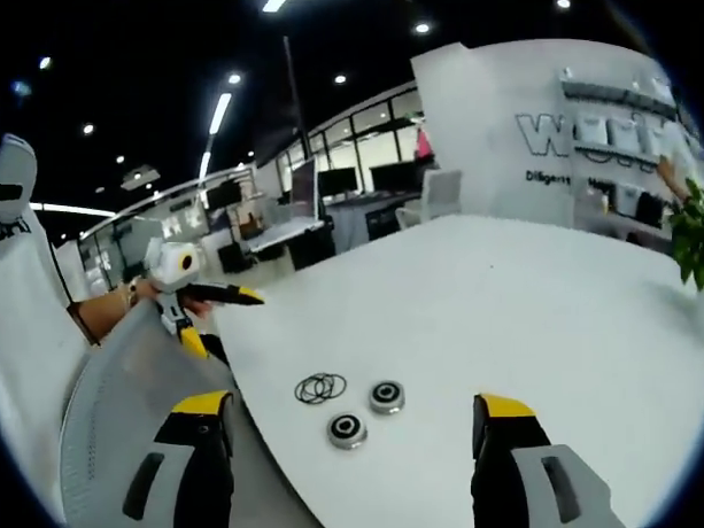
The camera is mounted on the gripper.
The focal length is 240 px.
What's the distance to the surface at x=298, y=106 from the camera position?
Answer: Roughly 0.545 meters
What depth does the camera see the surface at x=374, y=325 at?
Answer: Roughly 0.411 meters
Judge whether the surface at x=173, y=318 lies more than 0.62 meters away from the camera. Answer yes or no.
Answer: No
